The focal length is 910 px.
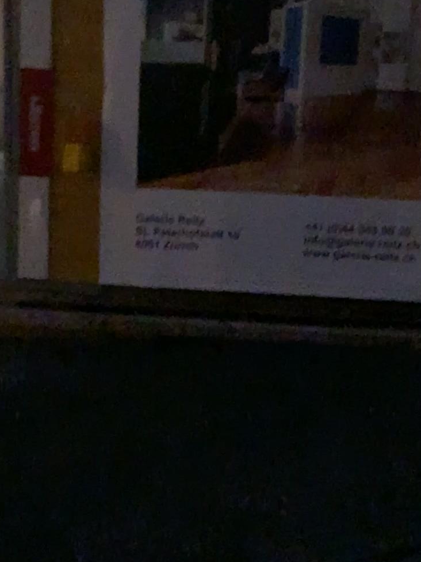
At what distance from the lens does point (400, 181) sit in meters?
4.11

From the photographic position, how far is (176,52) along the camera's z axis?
4010 millimetres

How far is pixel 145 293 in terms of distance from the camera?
4276 millimetres

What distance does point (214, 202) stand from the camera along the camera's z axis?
4.17 m

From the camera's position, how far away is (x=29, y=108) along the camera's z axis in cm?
413

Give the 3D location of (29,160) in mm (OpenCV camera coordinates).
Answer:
(-840, -558, 4184)

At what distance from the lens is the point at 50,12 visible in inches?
157

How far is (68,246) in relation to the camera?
425 centimetres

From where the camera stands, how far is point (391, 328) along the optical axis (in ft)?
14.0

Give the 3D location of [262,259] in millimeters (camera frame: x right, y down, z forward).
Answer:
(239, -101, 4247)

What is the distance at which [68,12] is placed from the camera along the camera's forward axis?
13.1 ft

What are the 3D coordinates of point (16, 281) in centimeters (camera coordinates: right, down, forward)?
(-92, 0, 434)
